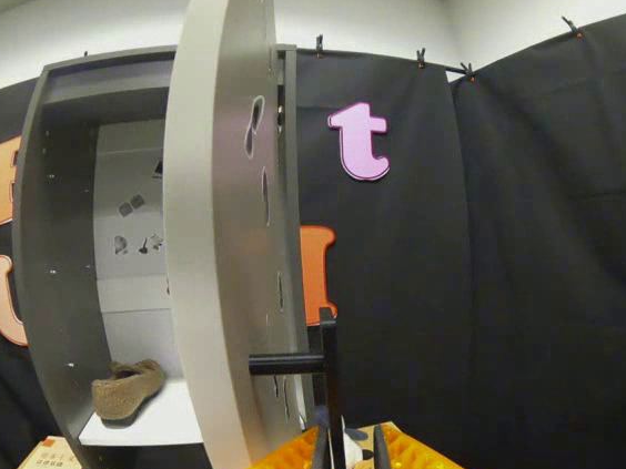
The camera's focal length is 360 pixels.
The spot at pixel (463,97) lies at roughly 40.5 inches from the camera.
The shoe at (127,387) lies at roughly 17.8 inches from the camera.
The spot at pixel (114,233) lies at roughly 26.7 inches from the camera.
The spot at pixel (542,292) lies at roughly 31.4 inches from the camera.
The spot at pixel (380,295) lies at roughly 37.5 inches from the camera.
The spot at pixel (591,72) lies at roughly 23.8 inches from the camera.
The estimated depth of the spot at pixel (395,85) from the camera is 39.5 inches.
